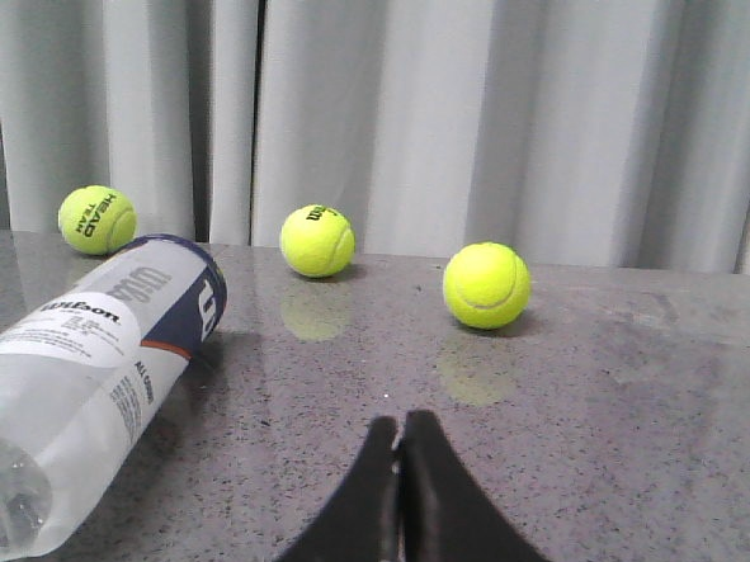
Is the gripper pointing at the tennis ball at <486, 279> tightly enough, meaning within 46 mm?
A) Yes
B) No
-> B) No
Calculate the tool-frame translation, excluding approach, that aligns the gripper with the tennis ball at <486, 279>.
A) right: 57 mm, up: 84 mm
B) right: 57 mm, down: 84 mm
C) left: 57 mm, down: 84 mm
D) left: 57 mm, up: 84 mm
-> B) right: 57 mm, down: 84 mm
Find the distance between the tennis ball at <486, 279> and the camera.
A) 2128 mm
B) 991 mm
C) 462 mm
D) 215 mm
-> C) 462 mm
